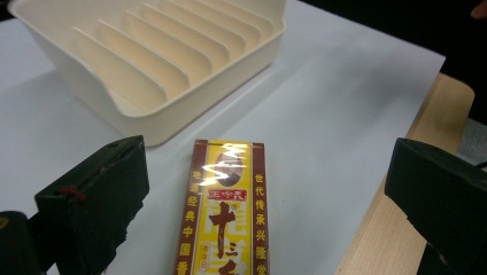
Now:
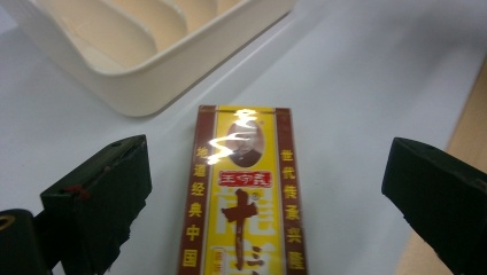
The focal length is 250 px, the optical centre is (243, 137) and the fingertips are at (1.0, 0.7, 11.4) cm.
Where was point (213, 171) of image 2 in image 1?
[204, 188]
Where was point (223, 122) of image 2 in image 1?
[213, 152]
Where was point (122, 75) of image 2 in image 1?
[141, 117]
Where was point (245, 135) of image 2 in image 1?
[228, 163]
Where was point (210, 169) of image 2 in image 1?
[202, 187]
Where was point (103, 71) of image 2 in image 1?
[129, 114]
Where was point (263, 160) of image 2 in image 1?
[241, 182]
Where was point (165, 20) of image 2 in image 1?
[174, 76]
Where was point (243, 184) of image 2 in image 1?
[225, 198]
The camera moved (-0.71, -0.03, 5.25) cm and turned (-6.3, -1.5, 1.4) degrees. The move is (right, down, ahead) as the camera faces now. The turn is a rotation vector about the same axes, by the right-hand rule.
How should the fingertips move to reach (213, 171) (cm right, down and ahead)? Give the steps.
Match in image 1: (204, 188)
Lens distortion: small
Corrected for the turn = (204, 188) rotated by (6.3, 1.5, -1.4) degrees = (212, 161)
Shift in y = 161 - 171 = -10 px
Pixels from centre = 161 - 137 = 24 px
Depth = (focal length * move down - pixels from centre * move ahead) / shift = (250 * (-0.03) - 24 * 5.25) / (-10) = (-7.5 - 126) / (-10) = -133.5 / (-10) = 13.3 cm
Right of the camera = (x - centre x) * depth / focal length = (213 - 243) * 13.3 / 250 = -1.6 cm
Down from the camera = (y - centre y) * depth / focal length = (171 - 137) * 13.3 / 250 = 1.8 cm
Offset = (right, down, depth) - fingertips = (-1.6, 1.8, 13.3) - (1.0, 0.7, 11.4) = (-2.6, 1.1, 1.9) cm
Between the fingers? no
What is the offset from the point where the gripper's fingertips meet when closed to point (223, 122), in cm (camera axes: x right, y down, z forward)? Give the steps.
Match in image 1: (213, 152)
Lens distortion: small
Corrected for the turn = (213, 152) rotated by (6.3, 1.5, -1.4) degrees = (220, 125)
Shift in x = 220 - 223 = -3 px, too small to triangulate
Depth: about 15.2 cm
Right of the camera = (x - centre x) * depth / focal length = (223 - 243) * 15.2 / 250 = -1.2 cm
Down from the camera = (y - centre y) * depth / focal length = (122 - 137) * 15.2 / 250 = -0.9 cm
Offset = (right, down, depth) - fingertips = (-1.2, -0.9, 15.2) - (1.0, 0.7, 11.4) = (-2.2, -1.6, 3.8) cm
Between the fingers? no
